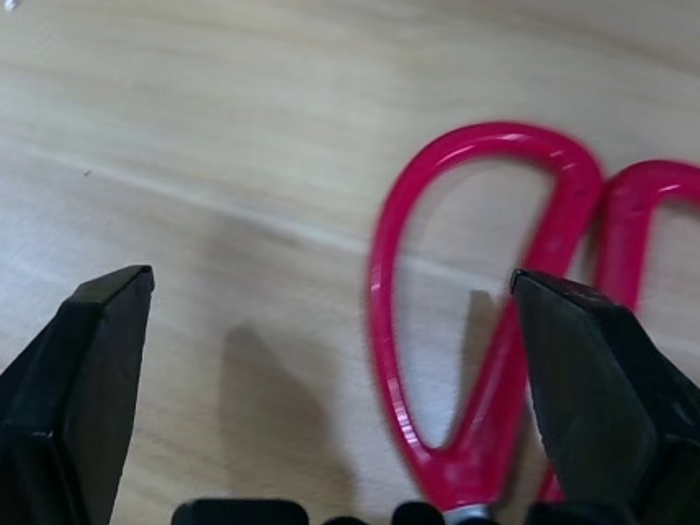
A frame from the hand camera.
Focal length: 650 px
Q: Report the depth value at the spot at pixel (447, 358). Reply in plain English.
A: It's about 13.7 centimeters away.
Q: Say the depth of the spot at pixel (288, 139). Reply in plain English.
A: Estimated at 15.1 centimeters.
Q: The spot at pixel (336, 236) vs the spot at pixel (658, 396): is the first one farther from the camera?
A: yes
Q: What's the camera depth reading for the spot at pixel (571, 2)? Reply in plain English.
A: Around 16.0 centimeters.
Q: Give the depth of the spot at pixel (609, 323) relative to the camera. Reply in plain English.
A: 10.1 centimeters from the camera.
